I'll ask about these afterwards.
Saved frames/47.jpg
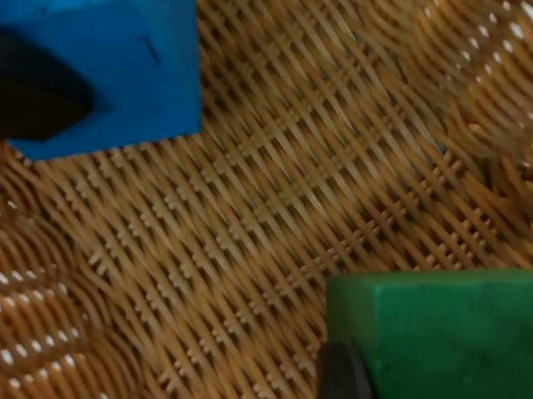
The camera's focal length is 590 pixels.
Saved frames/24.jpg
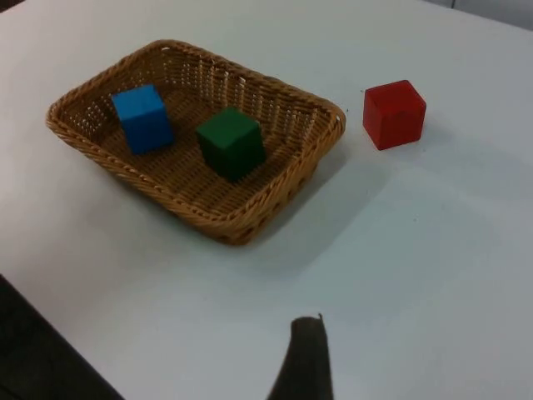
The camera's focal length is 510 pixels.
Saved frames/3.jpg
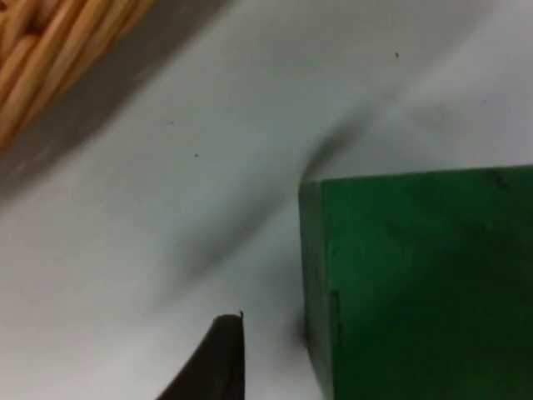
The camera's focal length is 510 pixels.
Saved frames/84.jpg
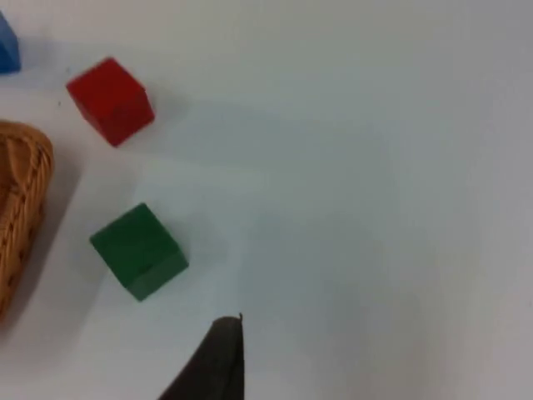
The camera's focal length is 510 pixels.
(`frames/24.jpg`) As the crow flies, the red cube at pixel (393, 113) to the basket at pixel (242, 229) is 20.2 centimeters.
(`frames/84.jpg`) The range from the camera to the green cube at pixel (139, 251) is 36.8 centimeters.
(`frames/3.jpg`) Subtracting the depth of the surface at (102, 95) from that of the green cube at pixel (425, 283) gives -4.6 centimeters.
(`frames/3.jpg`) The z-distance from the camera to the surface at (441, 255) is 9.8 centimeters.
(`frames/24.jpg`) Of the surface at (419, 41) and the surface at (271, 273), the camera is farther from the surface at (419, 41).
